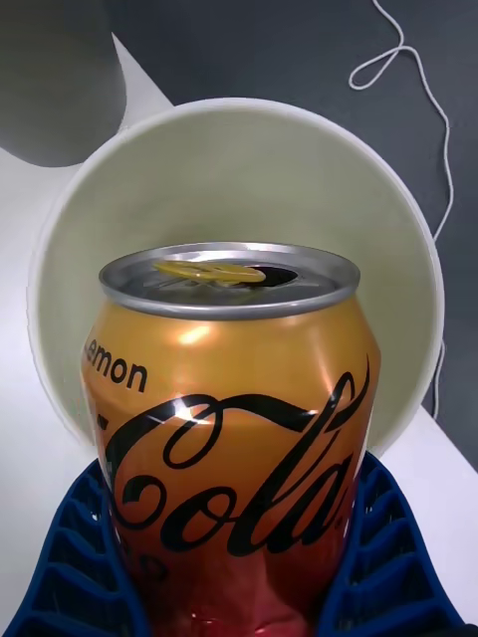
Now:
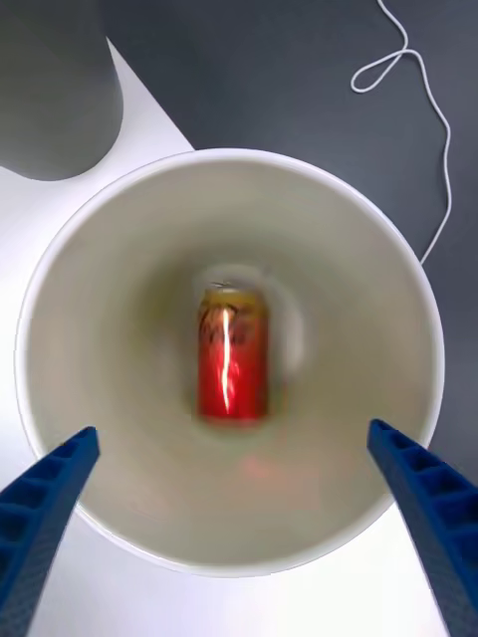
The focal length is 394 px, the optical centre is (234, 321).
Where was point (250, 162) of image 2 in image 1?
[249, 113]
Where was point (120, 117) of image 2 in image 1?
[125, 108]
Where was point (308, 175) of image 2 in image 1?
[304, 123]
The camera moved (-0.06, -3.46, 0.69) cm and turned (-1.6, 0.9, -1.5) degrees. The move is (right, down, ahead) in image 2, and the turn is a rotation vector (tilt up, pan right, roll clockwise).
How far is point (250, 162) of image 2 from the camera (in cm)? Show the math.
Same point in image 1: (249, 113)
Lens distortion: small
With the camera's turn undone = (249, 113) rotated by (1.6, -0.9, 1.5) degrees = (249, 99)
Parallax in y = 99 − 162 = -63 px
Pixels from centre = 99 − 321 = -222 px
Depth = (focal length × move down − pixels from centre × move ahead) ÷ parallax = (394 × (-3.46) − (-222) × 0.69) ÷ (-63) = (-1363.24 − (-153.18)) ÷ (-63) = -1210.06 ÷ (-63) = 19.2 cm
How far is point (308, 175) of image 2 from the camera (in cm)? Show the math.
Same point in image 1: (304, 123)
Lens distortion: small
With the camera's turn undone = (304, 123) rotated by (1.6, -0.9, 1.5) degrees = (304, 111)
Parallax in y = 111 − 175 = -64 px
Pixels from centre = 111 − 321 = -210 px
Depth = (focal length × move down − pixels from centre × move ahead) ÷ parallax = (394 × (-3.46) − (-210) × 0.69) ÷ (-64) = (-1363.24 − (-144.9)) ÷ (-64) = -1218.34 ÷ (-64) = 19.0 cm
